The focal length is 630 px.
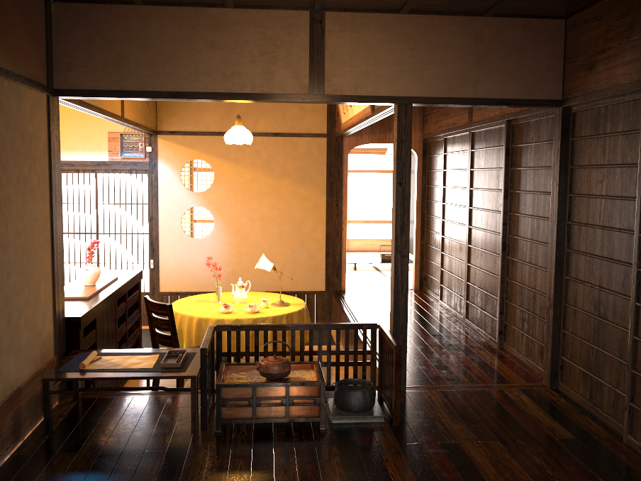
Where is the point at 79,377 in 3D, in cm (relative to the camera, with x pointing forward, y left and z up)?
(365, 139, -79)

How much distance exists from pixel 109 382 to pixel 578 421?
3.58m

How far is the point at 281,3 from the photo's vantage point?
4020 mm

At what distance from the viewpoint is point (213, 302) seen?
6.21 metres

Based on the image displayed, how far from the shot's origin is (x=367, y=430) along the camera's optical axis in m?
3.75

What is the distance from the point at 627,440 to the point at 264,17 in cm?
340

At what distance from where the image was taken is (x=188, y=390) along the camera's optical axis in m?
3.71

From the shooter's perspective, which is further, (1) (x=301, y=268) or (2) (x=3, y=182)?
(1) (x=301, y=268)

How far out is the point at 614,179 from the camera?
150 inches

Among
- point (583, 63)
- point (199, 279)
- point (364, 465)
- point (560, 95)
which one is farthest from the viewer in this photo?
point (199, 279)

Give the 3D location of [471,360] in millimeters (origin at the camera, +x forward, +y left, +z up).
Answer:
(5227, -1251, -992)

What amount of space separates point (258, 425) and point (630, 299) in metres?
2.31

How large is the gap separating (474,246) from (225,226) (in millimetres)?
3342

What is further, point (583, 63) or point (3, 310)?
point (583, 63)

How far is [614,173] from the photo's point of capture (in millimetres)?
3820

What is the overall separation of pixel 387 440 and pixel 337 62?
2423 mm

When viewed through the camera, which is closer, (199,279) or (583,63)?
(583,63)

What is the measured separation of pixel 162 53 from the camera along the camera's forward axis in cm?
408

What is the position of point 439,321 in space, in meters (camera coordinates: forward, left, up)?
(6.59, -1.25, -0.85)

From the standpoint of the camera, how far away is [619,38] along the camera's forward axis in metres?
3.64

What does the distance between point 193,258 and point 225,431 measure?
4.59 meters

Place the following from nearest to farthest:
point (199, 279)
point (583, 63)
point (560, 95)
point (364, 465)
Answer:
point (364, 465) < point (583, 63) < point (560, 95) < point (199, 279)

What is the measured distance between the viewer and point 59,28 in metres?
4.01
